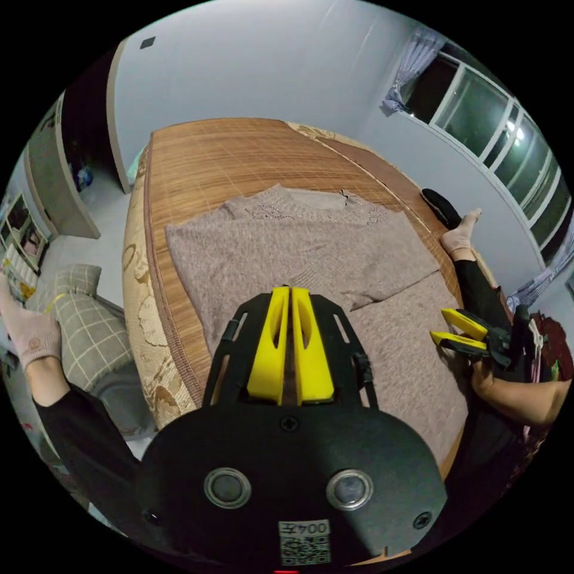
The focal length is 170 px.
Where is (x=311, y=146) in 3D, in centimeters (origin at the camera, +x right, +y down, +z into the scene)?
(11.2, -72.1, 64.9)

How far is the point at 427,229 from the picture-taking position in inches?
21.28

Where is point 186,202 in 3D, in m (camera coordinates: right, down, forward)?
(-0.210, -0.183, 0.279)

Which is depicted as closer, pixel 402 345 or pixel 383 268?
pixel 402 345

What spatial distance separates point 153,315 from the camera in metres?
0.179

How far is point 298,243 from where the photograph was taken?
286mm

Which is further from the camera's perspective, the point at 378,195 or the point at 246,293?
the point at 378,195

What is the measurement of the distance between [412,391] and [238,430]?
0.313 m

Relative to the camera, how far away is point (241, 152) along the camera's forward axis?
45.1cm

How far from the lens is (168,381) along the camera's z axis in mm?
155

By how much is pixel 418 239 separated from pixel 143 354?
714mm

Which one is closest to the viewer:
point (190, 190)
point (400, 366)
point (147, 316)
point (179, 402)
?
point (179, 402)

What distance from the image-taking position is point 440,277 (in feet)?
1.297

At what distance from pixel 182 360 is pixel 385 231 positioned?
1.664ft

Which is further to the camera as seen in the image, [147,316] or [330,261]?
[330,261]

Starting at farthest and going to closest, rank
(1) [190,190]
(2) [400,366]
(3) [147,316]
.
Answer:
(1) [190,190]
(2) [400,366]
(3) [147,316]

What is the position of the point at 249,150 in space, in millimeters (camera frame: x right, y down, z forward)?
(-143, -504, 469)

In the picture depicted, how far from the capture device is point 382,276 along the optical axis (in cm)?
30.9

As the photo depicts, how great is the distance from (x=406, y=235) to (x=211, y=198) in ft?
1.733

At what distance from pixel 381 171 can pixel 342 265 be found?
93.0 cm

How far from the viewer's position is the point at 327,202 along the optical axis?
0.391 meters

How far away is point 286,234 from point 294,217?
65 mm

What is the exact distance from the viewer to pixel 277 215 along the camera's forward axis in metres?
0.316
